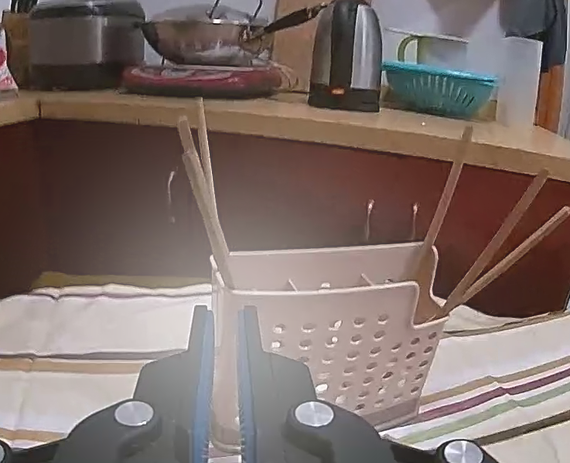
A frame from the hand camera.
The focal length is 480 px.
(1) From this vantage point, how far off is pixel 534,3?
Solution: 98.2 centimeters
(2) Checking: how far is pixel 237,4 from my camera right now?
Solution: 91.5 centimeters
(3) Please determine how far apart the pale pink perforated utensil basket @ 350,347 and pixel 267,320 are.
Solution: 6.8 centimeters
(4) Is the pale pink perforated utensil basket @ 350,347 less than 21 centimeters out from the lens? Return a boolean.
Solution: false
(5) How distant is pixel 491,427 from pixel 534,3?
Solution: 105.1 centimeters
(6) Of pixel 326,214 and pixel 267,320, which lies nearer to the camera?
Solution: pixel 267,320
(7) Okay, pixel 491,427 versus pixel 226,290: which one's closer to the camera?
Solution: pixel 226,290
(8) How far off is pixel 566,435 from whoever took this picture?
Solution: 36.1 centimeters
